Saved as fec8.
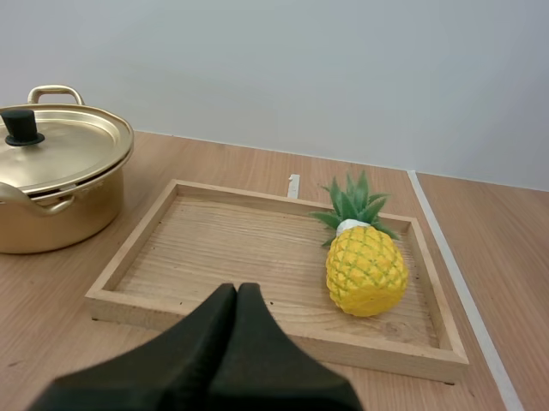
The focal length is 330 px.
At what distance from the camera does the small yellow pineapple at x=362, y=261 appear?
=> 8.9in.
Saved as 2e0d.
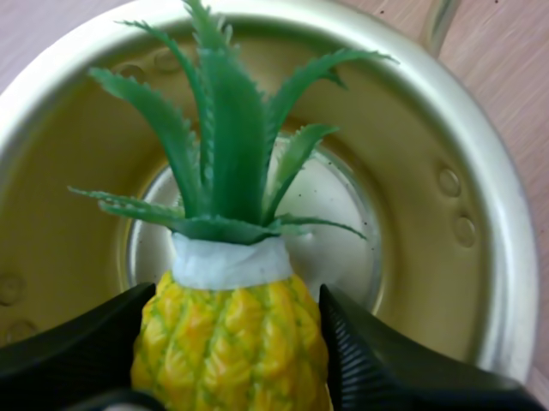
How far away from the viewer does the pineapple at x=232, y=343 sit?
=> 2.9in.
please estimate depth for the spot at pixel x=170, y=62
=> 4.1in.
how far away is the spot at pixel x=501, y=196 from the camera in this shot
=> 3.2in.
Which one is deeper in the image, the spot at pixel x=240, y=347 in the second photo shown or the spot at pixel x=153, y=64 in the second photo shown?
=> The spot at pixel x=153, y=64 in the second photo shown.
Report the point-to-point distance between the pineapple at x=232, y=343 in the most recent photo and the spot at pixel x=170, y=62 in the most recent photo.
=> 3.3in.
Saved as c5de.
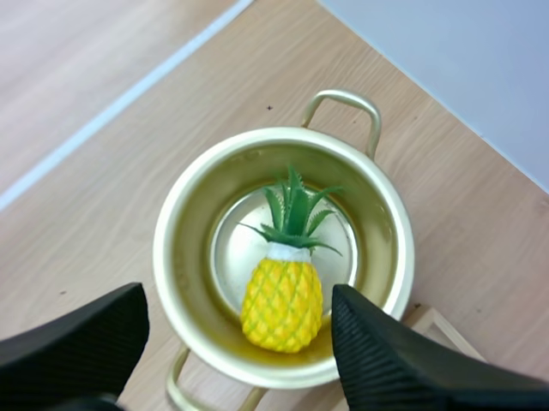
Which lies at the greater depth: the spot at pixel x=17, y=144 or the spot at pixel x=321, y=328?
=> The spot at pixel x=17, y=144.
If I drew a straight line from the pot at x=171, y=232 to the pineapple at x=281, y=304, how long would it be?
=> 3.3in.
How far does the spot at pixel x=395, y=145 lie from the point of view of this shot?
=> 11.7in.
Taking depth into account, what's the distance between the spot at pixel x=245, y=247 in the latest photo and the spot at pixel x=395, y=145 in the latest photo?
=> 6.3in.
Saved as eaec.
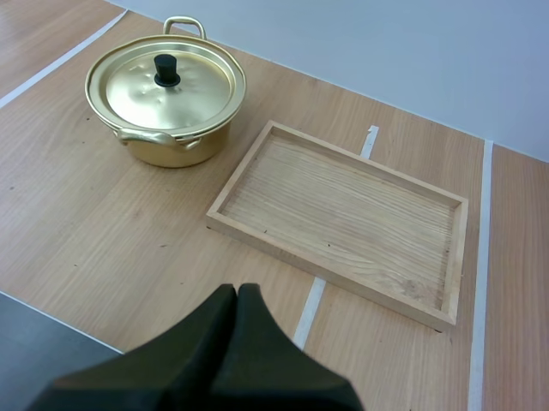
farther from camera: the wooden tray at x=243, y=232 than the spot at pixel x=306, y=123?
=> No.
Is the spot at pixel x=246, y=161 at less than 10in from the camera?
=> No.
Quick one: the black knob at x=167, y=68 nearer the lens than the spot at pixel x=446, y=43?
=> Yes.
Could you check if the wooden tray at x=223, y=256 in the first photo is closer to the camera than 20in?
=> Yes.
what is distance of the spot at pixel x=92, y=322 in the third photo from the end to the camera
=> 3.3in.
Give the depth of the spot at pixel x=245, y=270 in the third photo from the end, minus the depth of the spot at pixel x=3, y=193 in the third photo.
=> -8.5in.
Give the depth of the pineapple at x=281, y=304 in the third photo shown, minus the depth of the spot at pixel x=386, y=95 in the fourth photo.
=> -11.0in.
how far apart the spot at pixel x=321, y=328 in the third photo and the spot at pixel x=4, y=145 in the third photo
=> 13.1in.
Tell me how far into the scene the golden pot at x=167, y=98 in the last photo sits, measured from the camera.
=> 13.6in.
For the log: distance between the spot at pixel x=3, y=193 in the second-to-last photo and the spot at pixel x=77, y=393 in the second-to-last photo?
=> 12.1in.
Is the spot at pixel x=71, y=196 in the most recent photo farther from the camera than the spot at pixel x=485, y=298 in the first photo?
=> Yes.
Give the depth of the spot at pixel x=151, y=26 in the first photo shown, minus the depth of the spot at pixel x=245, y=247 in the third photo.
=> 5.0in.
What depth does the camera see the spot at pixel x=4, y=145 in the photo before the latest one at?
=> 12.3in.
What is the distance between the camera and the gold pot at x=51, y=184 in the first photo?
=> 9.4in.
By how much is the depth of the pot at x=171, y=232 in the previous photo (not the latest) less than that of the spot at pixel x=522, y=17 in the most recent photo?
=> 5.7in.
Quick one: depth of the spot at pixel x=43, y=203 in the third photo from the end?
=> 4.4in.
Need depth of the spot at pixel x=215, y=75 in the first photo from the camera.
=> 16.9in.
